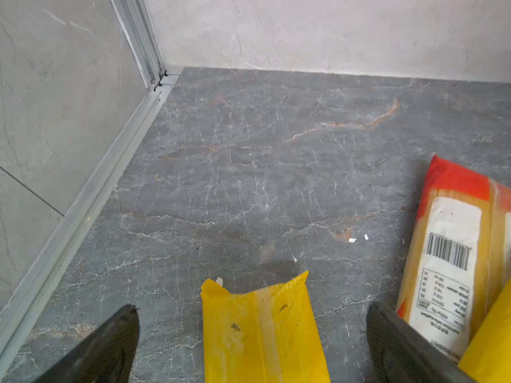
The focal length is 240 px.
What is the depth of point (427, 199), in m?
0.219
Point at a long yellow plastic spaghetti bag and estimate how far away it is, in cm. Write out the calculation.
Location: (264, 354)
Edge pixels: (204, 347), (319, 339)
Apparent size = √((319 - 204)² + (347 - 339)²) = 115 px
Actual size ≈ 8.2 cm
Depth = focal length · actual size / apparent size = 240 · 8.2 / 115 = 17.1 cm
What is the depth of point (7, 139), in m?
0.240
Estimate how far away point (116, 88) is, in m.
0.376
